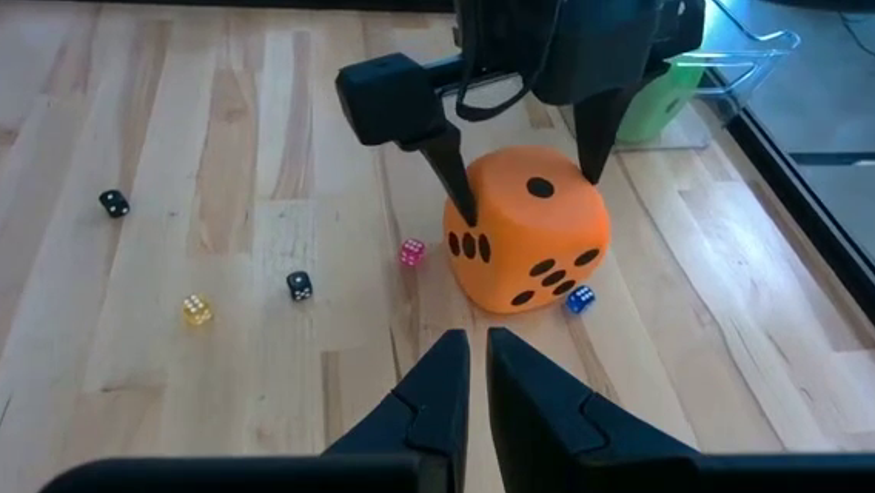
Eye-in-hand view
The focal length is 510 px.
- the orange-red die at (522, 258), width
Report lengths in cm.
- 9.8 centimetres.
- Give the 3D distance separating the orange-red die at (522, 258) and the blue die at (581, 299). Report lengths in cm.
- 7.6 centimetres.
